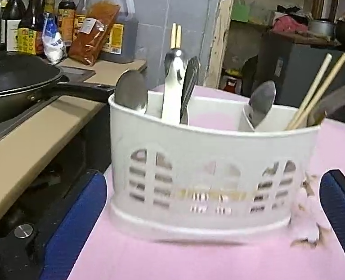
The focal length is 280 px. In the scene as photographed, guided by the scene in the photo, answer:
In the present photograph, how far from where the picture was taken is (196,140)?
203 mm

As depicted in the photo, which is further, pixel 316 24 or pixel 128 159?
pixel 316 24

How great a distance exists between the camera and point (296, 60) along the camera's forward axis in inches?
45.93

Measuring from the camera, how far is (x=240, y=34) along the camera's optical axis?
1.99 metres

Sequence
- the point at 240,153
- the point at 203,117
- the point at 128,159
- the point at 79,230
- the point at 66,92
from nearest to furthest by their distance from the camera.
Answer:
the point at 79,230 → the point at 240,153 → the point at 128,159 → the point at 203,117 → the point at 66,92

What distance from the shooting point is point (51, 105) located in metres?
0.49

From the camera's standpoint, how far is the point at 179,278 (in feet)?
0.71

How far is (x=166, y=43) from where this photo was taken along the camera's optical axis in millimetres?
877

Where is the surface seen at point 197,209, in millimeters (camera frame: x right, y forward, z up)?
(20, 237, -61)

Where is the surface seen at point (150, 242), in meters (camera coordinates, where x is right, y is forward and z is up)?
(-0.023, 0.253, -0.099)

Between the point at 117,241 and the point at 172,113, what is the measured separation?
0.13 metres

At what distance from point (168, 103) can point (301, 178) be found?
14.7cm

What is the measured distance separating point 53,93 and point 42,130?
0.10m

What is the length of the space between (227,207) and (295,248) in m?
0.10

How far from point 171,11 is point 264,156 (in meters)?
0.76

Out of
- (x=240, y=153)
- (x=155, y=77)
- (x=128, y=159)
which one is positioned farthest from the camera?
(x=155, y=77)

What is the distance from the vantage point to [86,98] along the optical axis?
44.0 centimetres

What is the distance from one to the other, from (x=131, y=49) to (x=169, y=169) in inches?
27.65

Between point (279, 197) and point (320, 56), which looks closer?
point (279, 197)

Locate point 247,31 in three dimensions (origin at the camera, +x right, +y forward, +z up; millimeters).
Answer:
(576, 1970, 837)

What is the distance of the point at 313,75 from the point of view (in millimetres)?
1198

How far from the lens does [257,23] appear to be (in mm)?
1893

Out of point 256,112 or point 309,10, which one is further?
point 309,10
